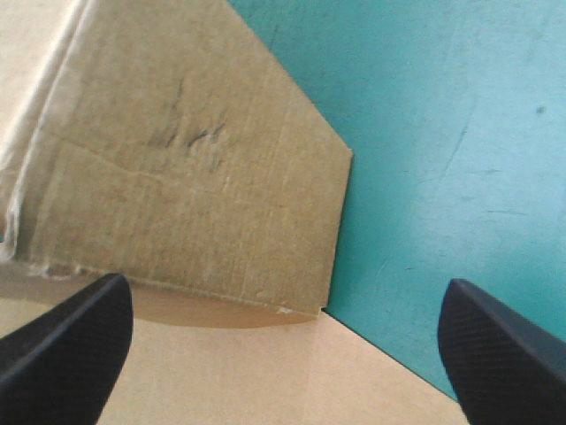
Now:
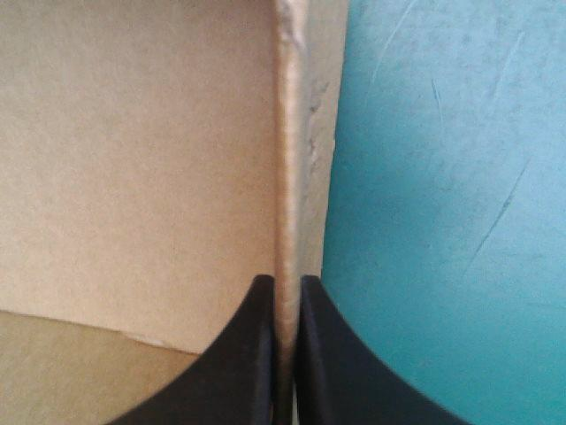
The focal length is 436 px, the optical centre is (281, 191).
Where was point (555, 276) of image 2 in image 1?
[505, 186]
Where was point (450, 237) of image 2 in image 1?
[422, 161]
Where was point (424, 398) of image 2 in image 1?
on the gripper
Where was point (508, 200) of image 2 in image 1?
[463, 129]
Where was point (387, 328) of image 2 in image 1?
[376, 238]
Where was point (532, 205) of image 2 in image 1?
[482, 131]
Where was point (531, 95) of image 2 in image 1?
[474, 54]
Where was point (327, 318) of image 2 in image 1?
on the gripper
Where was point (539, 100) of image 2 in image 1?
[479, 57]
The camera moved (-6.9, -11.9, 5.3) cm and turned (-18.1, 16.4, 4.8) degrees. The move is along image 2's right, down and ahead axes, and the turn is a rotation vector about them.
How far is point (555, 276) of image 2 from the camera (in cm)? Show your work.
Match in image 1: (505, 186)
Lens distortion: small
Without the rotation = (505, 186) rotated by (18.1, -16.4, -4.8) degrees = (365, 36)
Shift in y = 36 - 276 = -240 px
Pixels from centre = 36 - 191 = -155 px
Depth = (focal length * move down - pixels from centre * move ahead) / shift = (436 * (-11.9) - (-155) * 5.3) / (-240) = (-5188.4 - (-821.5)) / (-240) = -4366.9 / (-240) = 18.2 cm
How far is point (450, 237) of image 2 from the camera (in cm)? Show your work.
Match in image 1: (422, 161)
Lens distortion: small
Without the rotation = (422, 161) rotated by (18.1, -16.4, -4.8) degrees = (288, 12)
Shift in y = 12 - 237 = -225 px
Pixels from centre = 12 - 191 = -179 px
Depth = (focal length * move down - pixels from centre * move ahead) / shift = (436 * (-11.9) - (-179) * 5.3) / (-225) = (-5188.4 - (-948.7)) / (-225) = -4239.7 / (-225) = 18.8 cm
